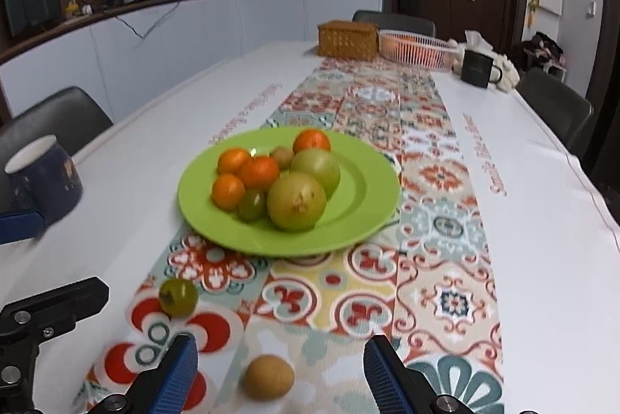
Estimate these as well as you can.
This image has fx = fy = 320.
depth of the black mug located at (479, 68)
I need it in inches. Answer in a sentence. The z-distance from the camera to the black mug located at (479, 68) is 23.6 in.
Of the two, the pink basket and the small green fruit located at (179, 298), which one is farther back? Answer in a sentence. Of the pink basket and the small green fruit located at (179, 298), the one with the larger depth is the pink basket.
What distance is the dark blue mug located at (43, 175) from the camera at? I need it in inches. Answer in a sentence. The image puts the dark blue mug located at (43, 175) at a depth of 10.6 in.
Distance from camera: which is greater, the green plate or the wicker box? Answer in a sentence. Between the green plate and the wicker box, the greater distance from the camera belongs to the wicker box.
